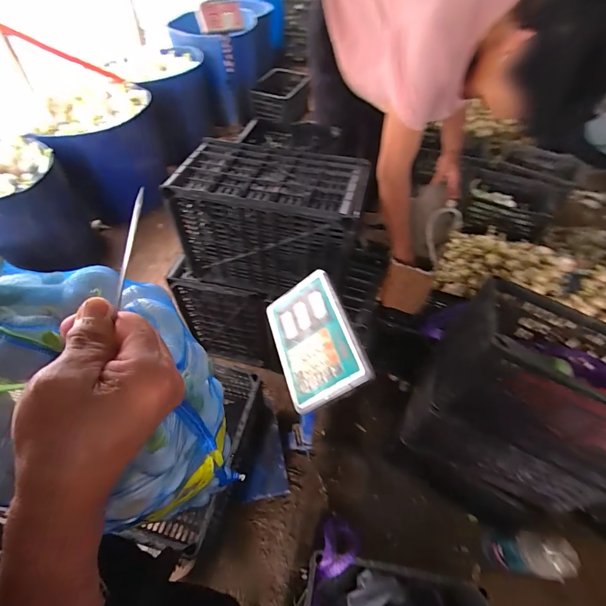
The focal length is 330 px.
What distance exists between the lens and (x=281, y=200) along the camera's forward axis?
71.0 cm

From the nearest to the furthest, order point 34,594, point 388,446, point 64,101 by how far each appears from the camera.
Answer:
1. point 34,594
2. point 388,446
3. point 64,101

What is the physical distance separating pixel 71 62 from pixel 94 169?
1.257 feet

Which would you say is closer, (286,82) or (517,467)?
(517,467)

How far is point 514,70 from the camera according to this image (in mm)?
731

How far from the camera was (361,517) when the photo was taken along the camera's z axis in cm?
105.7

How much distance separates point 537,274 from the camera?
1503mm

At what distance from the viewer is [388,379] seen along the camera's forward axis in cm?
137.8

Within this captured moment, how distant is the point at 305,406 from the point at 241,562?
0.705 metres

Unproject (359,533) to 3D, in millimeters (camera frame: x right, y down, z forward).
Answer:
(178, 738, 1022)

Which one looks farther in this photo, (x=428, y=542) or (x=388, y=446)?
(x=388, y=446)

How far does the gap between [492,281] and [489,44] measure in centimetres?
51.3

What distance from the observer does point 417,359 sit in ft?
4.143

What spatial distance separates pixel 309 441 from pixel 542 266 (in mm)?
1351

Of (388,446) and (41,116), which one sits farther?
(41,116)

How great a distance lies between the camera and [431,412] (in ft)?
2.747

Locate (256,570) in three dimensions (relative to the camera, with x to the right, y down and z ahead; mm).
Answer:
(-134, 764, 891)

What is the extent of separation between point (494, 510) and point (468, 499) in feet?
0.247

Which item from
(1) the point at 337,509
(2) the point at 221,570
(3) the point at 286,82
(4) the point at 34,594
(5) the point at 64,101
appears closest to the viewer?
(4) the point at 34,594

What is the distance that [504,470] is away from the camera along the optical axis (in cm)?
89.5

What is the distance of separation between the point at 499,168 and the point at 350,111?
1766mm

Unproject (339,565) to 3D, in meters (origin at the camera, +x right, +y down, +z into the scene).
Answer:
(0.094, 0.685, 0.826)

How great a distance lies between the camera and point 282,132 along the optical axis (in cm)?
110.7
